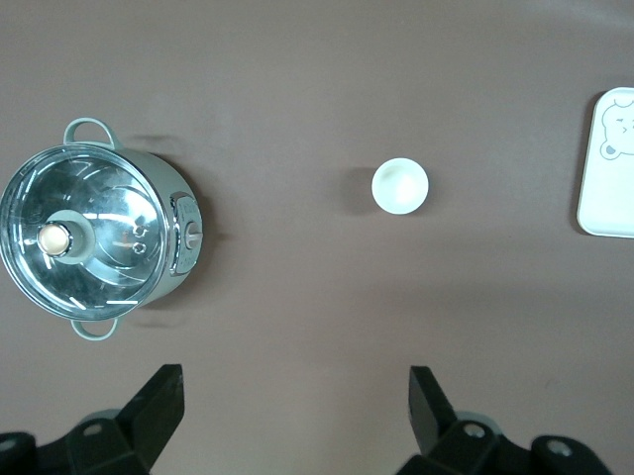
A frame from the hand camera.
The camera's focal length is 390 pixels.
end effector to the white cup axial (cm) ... 39.7
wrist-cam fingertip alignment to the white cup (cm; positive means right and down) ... [12.3, -11.3]
